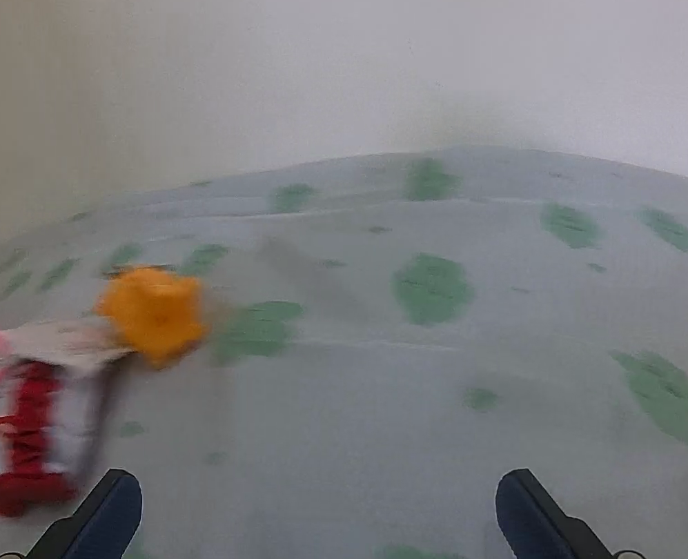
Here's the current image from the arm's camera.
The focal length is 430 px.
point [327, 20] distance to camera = 365 millimetres
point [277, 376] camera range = 199 millimetres
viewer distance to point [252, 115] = 442 millimetres
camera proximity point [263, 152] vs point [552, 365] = point [552, 365]
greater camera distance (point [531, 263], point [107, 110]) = point [107, 110]
